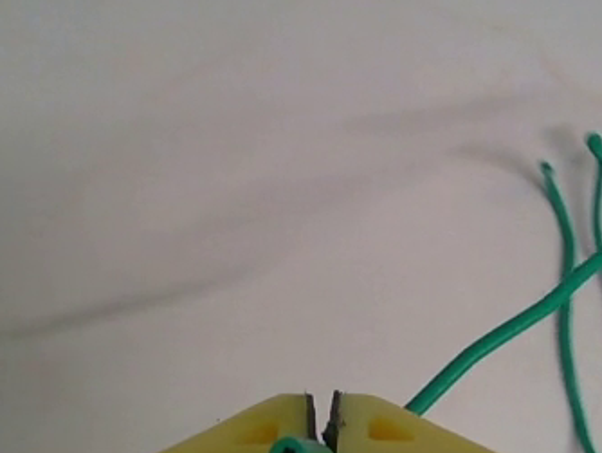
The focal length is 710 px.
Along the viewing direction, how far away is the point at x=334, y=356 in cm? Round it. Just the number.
18
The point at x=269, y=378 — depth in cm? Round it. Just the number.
18
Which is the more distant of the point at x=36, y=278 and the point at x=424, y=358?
point at x=424, y=358
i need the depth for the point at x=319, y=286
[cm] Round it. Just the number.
18
